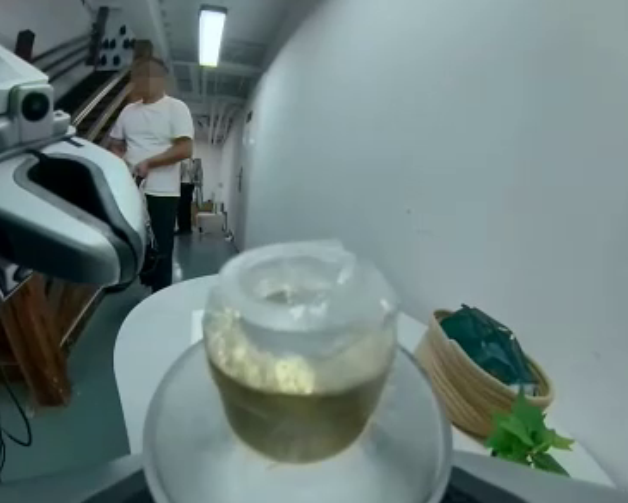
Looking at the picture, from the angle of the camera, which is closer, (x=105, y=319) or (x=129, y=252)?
(x=129, y=252)

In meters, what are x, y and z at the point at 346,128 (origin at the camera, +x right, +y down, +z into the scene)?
(0.135, -0.509, 1.067)

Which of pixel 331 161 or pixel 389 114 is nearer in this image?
pixel 389 114

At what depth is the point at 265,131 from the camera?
2498mm

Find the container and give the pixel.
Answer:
(295, 374)

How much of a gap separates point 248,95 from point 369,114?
3.63 m

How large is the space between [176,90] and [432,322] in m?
4.90

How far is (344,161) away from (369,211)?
11.77 inches

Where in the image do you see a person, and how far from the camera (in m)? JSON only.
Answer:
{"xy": [159, 159], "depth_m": 1.609}

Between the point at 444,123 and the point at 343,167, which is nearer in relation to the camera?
the point at 444,123

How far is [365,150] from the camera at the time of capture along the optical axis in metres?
0.93

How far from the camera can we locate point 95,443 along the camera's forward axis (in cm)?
68.2

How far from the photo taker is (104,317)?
153.7 cm

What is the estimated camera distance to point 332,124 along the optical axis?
119.6 centimetres

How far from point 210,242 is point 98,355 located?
271.4cm

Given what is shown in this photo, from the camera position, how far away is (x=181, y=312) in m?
0.43

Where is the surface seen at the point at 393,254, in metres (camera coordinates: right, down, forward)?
(0.226, 0.003, 0.739)

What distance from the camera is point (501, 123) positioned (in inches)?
18.13

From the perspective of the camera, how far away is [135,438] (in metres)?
0.17
